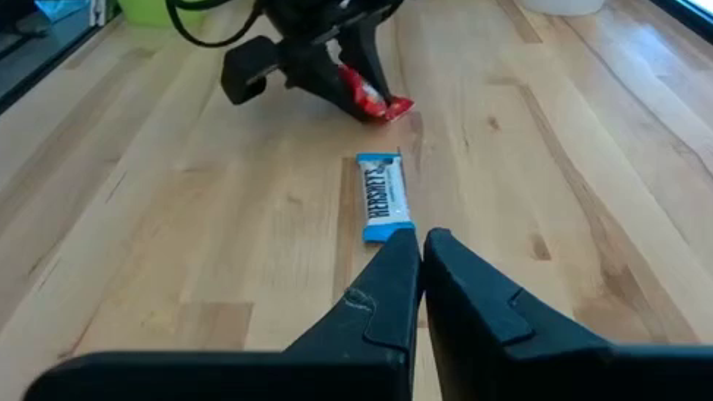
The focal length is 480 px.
Report the depth value at pixel 362,37.
A) 22.9 centimetres
B) 40.8 centimetres
C) 72.6 centimetres
D) 12.8 centimetres
-> B) 40.8 centimetres
Camera distance of pixel 672,2?
A) 29.2 centimetres
B) 58.7 centimetres
-> B) 58.7 centimetres
Estimate the camera's range to pixel 126,111.
A) 31.8 centimetres
B) 15.9 centimetres
C) 22.5 centimetres
D) 45.1 centimetres
-> D) 45.1 centimetres
